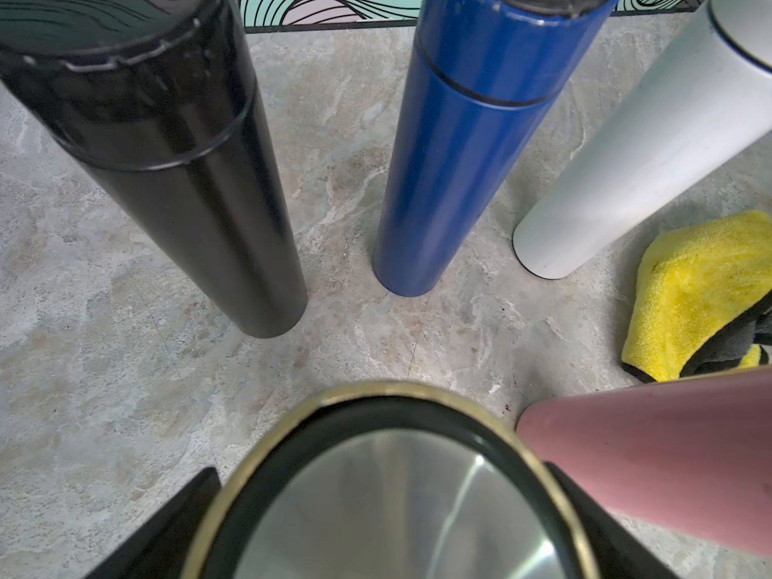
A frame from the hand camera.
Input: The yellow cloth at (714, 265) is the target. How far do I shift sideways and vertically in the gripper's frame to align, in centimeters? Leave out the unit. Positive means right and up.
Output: 28.4, -2.8
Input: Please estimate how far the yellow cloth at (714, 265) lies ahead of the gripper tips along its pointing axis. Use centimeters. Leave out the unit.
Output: 19.7
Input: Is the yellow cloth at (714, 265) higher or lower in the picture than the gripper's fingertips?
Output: higher
